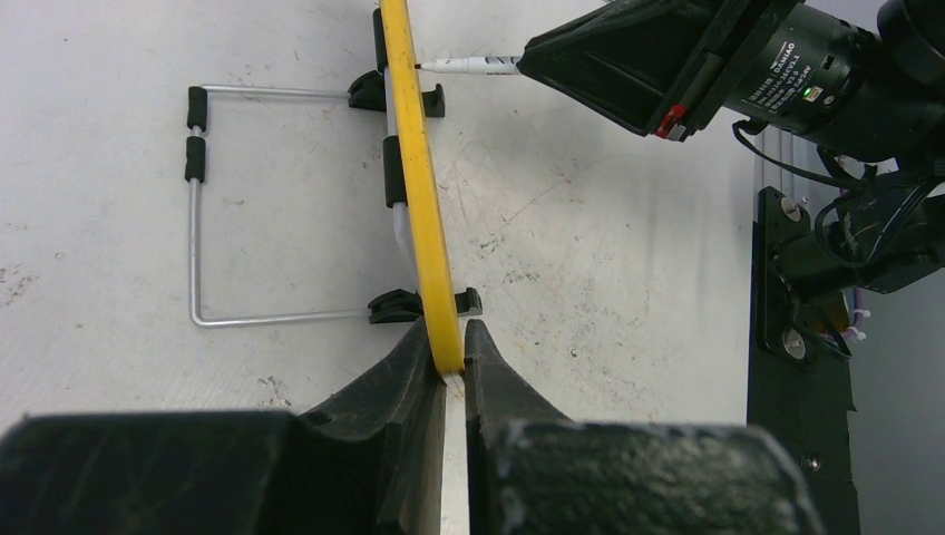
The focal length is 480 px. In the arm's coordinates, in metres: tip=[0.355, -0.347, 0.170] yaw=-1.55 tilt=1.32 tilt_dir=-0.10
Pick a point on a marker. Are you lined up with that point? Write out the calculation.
Marker: pixel (474, 65)
Where the gripper would land, going straight down: (352, 399)
Error right in the image: about 0.033 m
Error up in the image: about 0.178 m
Image right, in the arm's axes = (cos(yaw), sin(yaw)) = (cos(-1.55), sin(-1.55)) = (0.021, -1.000)
Image up, in the arm's axes = (-sin(yaw), cos(yaw)) = (1.000, 0.021)
Move = error right * image right + error up * image up = 0.033 * (0.021, -1.000) + 0.178 * (1.000, 0.021) = (0.179, -0.029) m
Goal = tip + move = (0.355, -0.347) + (0.179, -0.029) = (0.534, -0.376) m
Length of the move = sqrt(0.179^2 + (-0.029)^2) = 0.181 m
Lined up (within 0.02 m)? 0.181 >= 0.02, so no
